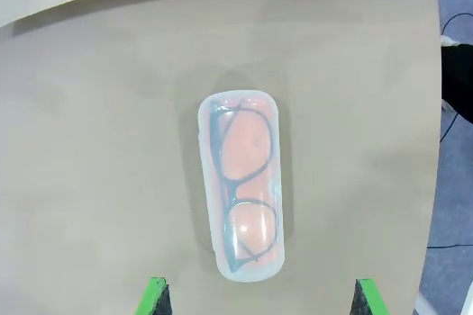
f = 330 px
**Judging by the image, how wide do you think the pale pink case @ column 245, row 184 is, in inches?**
about 2.6 in

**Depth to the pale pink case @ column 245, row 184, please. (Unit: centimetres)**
about 27.5 cm

